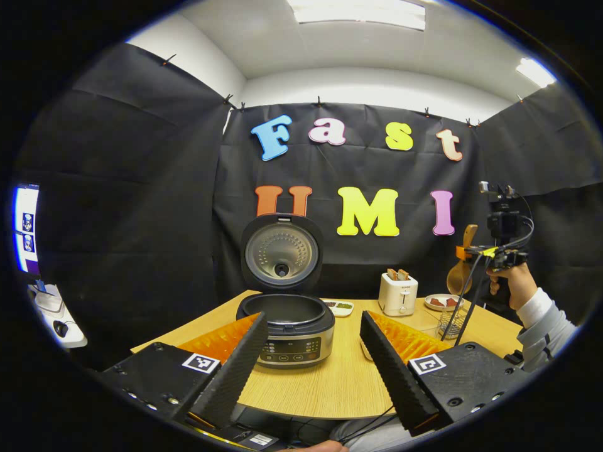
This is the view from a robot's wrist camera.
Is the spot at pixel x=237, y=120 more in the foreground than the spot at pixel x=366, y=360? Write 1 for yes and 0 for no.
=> 0
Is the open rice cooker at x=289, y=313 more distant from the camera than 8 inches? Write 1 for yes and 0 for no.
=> 1
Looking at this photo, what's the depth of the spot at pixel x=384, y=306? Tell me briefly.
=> 25.7 inches or so.
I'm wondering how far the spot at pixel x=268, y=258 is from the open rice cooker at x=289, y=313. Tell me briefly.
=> Around 6.6 inches.
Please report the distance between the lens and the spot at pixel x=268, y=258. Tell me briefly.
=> Somewhere near 20.1 inches.
